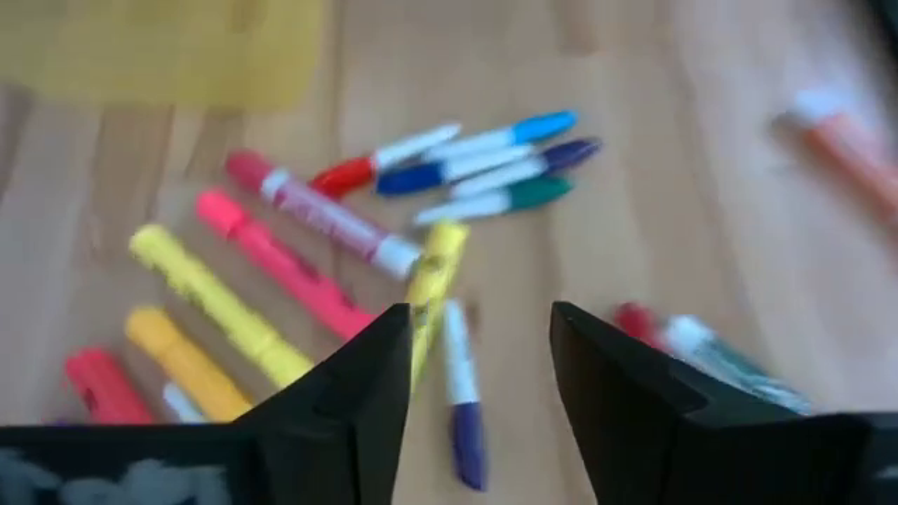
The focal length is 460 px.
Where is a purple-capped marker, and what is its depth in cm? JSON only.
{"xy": [566, 155], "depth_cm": 25.2}
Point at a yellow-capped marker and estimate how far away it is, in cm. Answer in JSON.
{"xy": [191, 369], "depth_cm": 20.8}
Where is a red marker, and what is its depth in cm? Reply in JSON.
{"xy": [101, 383], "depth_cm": 20.4}
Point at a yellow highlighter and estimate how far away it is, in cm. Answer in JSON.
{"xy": [444, 247], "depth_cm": 22.6}
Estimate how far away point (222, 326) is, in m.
0.215
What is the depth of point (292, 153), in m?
0.260
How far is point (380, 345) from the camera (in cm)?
8.2
